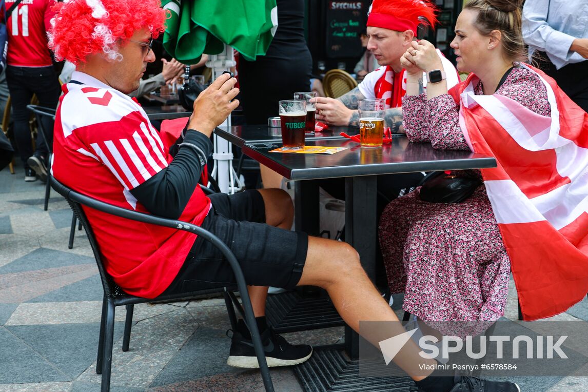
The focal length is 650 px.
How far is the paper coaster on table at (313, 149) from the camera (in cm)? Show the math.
Opposite edges: (273, 149), (343, 150)
Actual size ≈ 24.1 cm
Apparent size = √((343 - 273)² + (150 - 149)²) = 70 px
Distance = focal length × actual size / apparent size = 650 × 24.1 / 70 = 223.8 cm
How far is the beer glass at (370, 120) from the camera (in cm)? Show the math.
Opposite edges: (371, 99), (371, 147)
Actual size ≈ 16.9 cm
Apparent size = 147 - 99 = 48 px
Distance = focal length × actual size / apparent size = 650 × 16.9 / 48 = 228.9 cm
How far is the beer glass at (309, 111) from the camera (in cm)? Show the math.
Opposite edges: (307, 92), (306, 132)
Actual size ≈ 16.2 cm
Apparent size = √((307 - 306)² + (132 - 92)²) = 40 px
Distance = focal length × actual size / apparent size = 650 × 16.2 / 40 = 263.2 cm
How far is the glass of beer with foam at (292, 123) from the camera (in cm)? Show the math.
Opposite edges: (292, 100), (292, 147)
Actual size ≈ 16.5 cm
Apparent size = 147 - 100 = 47 px
Distance = focal length × actual size / apparent size = 650 × 16.5 / 47 = 228.2 cm
